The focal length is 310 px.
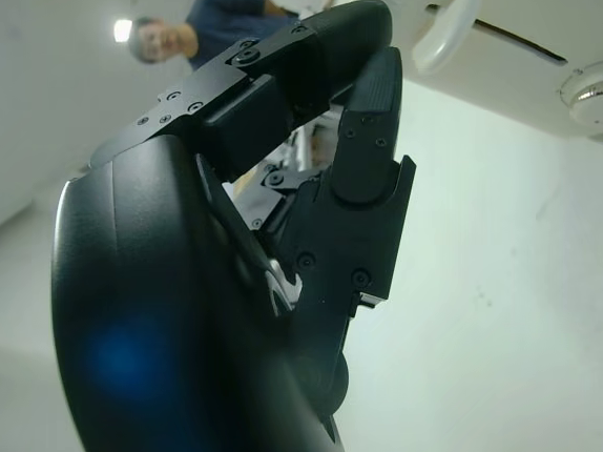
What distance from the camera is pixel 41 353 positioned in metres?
1.889

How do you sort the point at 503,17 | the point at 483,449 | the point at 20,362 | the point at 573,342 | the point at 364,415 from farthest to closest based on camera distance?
the point at 20,362, the point at 364,415, the point at 483,449, the point at 573,342, the point at 503,17

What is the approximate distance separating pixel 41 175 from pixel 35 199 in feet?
0.774

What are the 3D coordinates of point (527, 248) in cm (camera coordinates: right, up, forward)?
(15.7, -1.6, 22.0)

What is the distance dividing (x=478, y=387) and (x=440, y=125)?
0.878 ft

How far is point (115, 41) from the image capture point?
2.654 meters

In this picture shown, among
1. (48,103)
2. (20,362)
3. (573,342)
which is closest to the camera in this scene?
(573,342)

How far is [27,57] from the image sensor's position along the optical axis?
85.38 inches

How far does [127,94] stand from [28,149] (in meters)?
0.988

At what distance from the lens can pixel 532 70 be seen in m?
0.143

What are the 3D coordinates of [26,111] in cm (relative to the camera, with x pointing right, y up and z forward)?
(-214.1, 88.8, 232.3)

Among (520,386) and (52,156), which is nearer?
(520,386)

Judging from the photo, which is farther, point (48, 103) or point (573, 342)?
point (48, 103)

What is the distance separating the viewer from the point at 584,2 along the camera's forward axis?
0.361 feet

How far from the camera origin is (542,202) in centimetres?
21.7

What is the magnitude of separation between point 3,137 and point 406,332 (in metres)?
3.152

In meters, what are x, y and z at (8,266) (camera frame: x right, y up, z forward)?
(-2.197, -0.305, 2.257)

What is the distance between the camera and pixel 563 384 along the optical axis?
17.7cm

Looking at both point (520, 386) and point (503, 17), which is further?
point (520, 386)

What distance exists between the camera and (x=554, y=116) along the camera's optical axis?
0.551 feet

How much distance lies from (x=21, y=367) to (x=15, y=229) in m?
1.293

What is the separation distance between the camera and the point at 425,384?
0.294 metres

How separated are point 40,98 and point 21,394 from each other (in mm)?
2130
